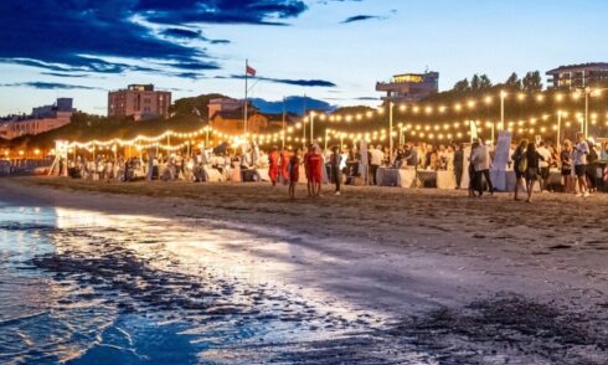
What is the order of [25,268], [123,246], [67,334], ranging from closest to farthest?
[67,334]
[25,268]
[123,246]

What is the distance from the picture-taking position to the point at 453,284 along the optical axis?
6.08 m

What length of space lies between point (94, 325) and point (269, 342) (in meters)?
1.39

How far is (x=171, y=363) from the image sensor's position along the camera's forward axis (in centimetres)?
396

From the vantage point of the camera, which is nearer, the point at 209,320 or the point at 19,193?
the point at 209,320

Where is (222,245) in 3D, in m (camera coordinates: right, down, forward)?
(-1.09, 0.86, 9.83)

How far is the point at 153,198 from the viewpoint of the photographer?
82.1ft

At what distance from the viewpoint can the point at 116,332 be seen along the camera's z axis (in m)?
4.80

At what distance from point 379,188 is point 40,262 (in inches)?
843

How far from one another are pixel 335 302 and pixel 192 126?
68038 mm

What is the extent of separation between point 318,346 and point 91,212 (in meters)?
14.6

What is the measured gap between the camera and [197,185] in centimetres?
3859

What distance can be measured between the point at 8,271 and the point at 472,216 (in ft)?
28.7

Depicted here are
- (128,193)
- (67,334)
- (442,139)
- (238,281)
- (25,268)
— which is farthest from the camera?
(442,139)

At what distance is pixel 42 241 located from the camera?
35.8ft

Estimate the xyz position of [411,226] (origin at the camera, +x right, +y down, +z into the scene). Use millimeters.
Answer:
(1843, 753, 11817)

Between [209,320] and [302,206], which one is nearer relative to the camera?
[209,320]

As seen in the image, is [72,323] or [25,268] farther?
[25,268]

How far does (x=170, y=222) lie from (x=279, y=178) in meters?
20.9

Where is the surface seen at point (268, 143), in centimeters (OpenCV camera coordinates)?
(-334, -386, 6936)

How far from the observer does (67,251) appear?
9554mm

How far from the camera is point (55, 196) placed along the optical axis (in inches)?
1089

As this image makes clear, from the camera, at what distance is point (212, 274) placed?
7.16 m
